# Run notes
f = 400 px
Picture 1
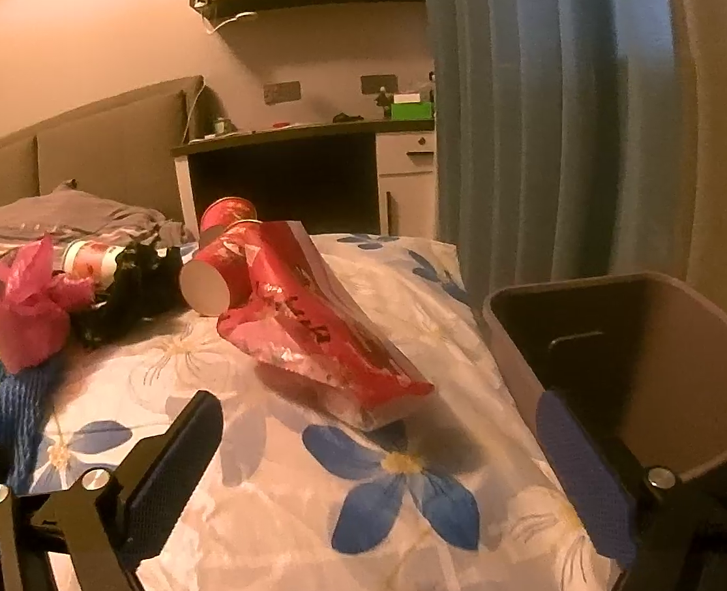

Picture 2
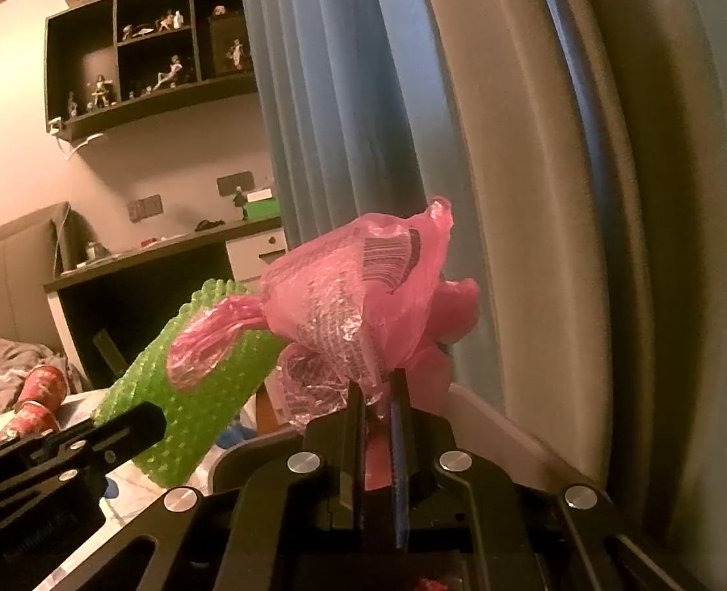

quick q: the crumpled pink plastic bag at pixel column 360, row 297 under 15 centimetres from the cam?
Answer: Yes.
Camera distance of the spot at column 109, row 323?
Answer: 145.7 centimetres.
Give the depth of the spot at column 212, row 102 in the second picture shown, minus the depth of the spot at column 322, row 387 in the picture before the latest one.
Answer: 142.6 centimetres.
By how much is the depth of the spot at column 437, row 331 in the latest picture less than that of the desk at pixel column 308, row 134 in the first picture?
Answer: 113.7 centimetres.
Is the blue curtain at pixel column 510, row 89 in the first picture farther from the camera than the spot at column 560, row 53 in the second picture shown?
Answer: Yes.
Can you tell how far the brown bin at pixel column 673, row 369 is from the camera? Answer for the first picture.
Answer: 31.9 centimetres.
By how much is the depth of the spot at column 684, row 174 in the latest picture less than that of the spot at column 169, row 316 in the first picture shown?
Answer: 10.5 centimetres.
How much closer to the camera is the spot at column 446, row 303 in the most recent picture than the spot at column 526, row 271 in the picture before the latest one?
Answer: 63.7 centimetres.
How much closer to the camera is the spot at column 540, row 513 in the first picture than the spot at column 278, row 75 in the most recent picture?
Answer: 70.8 centimetres.
